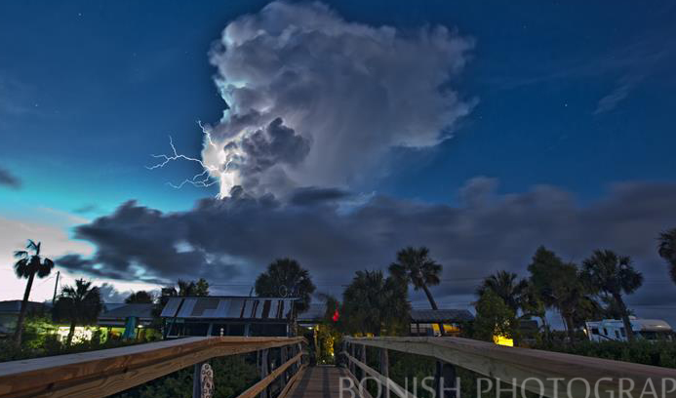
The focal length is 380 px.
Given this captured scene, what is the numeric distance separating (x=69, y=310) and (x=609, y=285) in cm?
5187

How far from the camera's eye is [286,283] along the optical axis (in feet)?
148

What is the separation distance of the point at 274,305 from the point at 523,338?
56.2ft

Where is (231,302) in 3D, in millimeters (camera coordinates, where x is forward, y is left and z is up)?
(27806, 7575, -7543)

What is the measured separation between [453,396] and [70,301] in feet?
133

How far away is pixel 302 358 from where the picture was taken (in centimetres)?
1773

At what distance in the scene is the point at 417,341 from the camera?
128 inches

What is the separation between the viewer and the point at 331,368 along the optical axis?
15849 millimetres

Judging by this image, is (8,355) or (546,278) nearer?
(8,355)

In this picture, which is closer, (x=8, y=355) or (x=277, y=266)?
(x=8, y=355)

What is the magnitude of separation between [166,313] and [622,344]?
26779 mm

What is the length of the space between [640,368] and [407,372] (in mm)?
15518

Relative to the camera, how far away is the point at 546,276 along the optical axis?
117 ft

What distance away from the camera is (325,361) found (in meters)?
25.8

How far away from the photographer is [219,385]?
40.4 feet

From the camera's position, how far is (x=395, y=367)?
15735 millimetres

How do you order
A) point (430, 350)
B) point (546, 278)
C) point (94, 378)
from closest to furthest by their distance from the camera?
point (94, 378) < point (430, 350) < point (546, 278)

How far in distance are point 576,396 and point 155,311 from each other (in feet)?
147

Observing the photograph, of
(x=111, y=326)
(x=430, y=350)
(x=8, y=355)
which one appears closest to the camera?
(x=430, y=350)

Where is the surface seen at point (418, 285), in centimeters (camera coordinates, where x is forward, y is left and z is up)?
(4155, -897, -960)

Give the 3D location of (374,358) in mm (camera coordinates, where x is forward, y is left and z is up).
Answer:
(13865, -1347, -5882)

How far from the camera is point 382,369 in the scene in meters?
5.43

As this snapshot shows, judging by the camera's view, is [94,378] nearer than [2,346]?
Yes
